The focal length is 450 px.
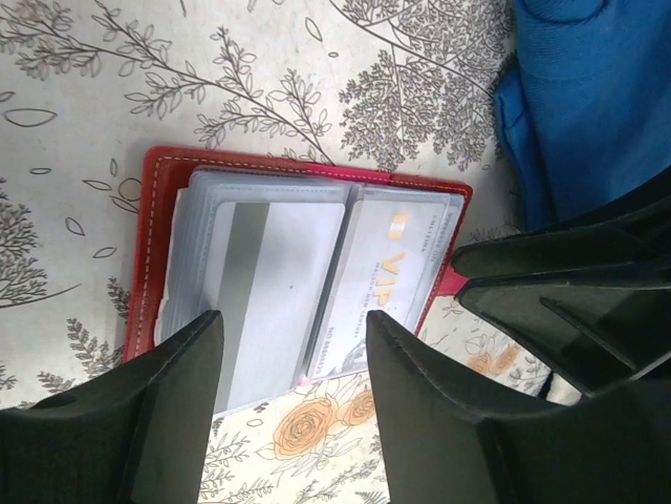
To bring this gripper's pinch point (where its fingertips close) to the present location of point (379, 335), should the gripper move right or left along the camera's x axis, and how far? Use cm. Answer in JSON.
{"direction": "right", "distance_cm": 2.5}

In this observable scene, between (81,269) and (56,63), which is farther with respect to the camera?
(81,269)

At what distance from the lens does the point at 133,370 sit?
8.8cm

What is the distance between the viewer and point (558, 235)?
23.0 cm

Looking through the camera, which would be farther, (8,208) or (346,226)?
(346,226)

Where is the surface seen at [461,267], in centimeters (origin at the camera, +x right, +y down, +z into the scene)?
(6.6, 0.8, 24.3)

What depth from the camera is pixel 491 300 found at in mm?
211

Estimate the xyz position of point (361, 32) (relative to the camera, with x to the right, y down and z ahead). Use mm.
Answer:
(8, -75, 155)

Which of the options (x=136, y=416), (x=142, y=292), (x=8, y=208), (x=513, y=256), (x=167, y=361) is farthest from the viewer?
(x=513, y=256)

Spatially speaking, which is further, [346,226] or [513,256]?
[513,256]

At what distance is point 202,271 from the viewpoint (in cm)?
14.0

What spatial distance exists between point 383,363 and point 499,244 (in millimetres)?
139

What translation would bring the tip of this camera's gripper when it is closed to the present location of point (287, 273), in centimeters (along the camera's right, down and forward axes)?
(-0.4, -1.3, 1.5)

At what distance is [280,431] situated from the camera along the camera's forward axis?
0.225m

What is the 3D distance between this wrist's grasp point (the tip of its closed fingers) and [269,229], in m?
0.029

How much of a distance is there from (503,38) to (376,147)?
3.02 inches

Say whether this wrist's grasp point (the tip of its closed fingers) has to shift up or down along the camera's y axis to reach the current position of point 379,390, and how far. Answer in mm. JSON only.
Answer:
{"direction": "down", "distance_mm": 18}

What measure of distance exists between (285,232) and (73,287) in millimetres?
69

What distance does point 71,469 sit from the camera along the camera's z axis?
0.051 m

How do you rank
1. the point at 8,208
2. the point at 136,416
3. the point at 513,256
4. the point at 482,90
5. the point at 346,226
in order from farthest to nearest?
the point at 513,256, the point at 482,90, the point at 346,226, the point at 8,208, the point at 136,416

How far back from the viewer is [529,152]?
227mm

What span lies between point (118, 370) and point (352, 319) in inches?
4.88

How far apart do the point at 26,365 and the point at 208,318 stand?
62 mm

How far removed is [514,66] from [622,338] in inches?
5.13

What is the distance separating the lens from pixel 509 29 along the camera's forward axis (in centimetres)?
19.8

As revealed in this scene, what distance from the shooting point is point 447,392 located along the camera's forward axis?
0.260ft

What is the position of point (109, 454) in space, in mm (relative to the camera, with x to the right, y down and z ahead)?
(-31, 27, 58)
